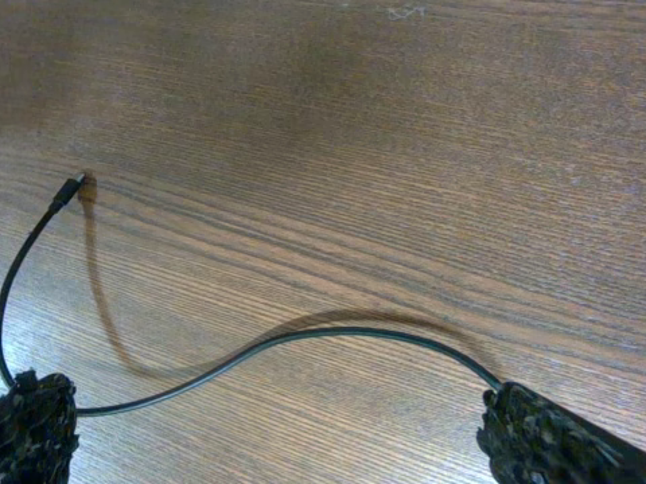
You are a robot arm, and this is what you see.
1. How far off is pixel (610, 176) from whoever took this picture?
23.3cm
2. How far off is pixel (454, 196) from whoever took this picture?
24.3cm
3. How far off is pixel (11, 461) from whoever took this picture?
7.1cm
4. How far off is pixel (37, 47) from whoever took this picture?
29.9cm
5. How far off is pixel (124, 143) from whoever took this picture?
27.9cm
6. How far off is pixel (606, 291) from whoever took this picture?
22.7cm
